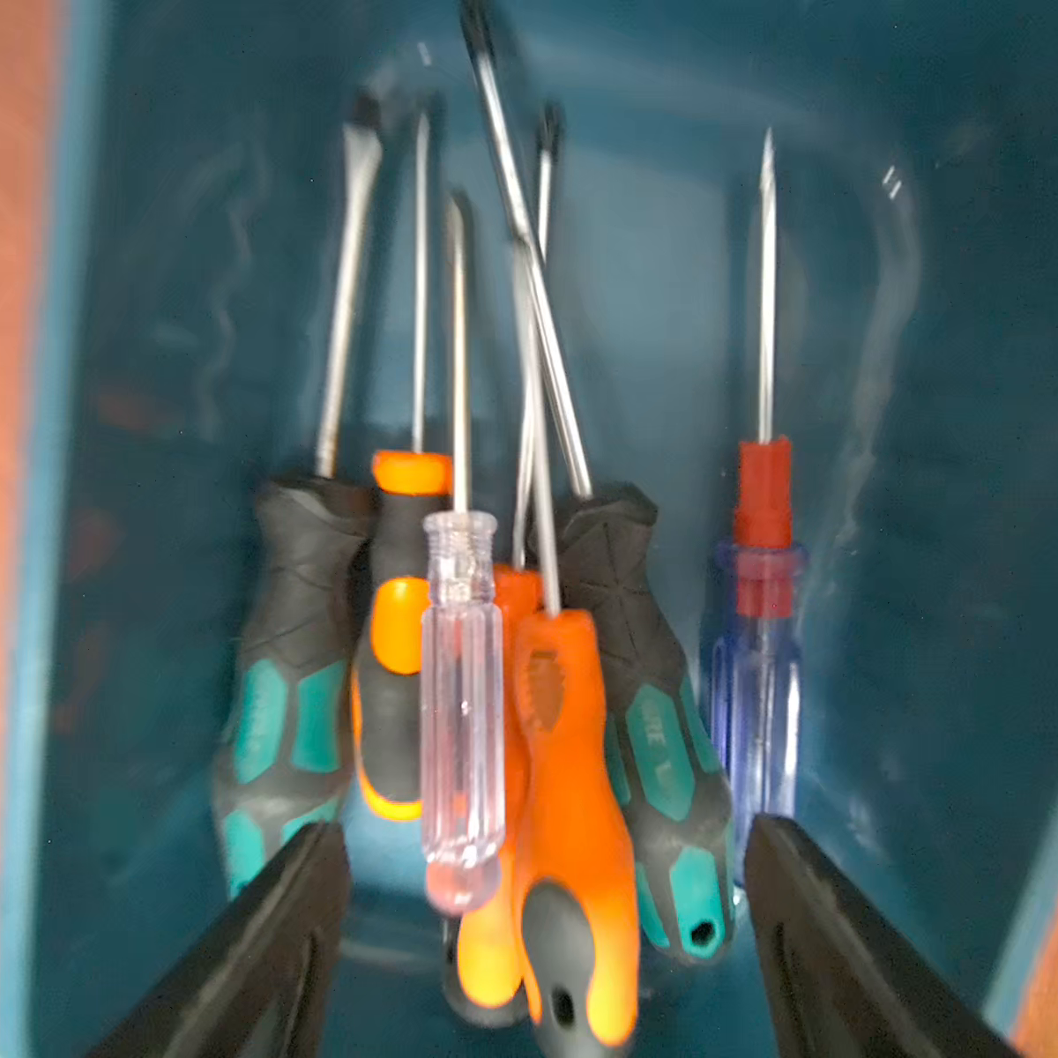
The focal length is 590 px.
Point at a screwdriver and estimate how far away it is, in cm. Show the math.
Location: (282, 758)
Edge pixels: (261, 488), (374, 506)
Apparent span = √((374 - 261)² + (506 - 488)²) = 114 px
True span ≈ 2.3 cm
Depth = focal length · true span / apparent span = 590 · 2.3 / 114 = 11.9 cm
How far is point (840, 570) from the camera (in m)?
0.15
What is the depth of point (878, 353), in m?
0.14
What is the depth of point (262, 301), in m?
0.12
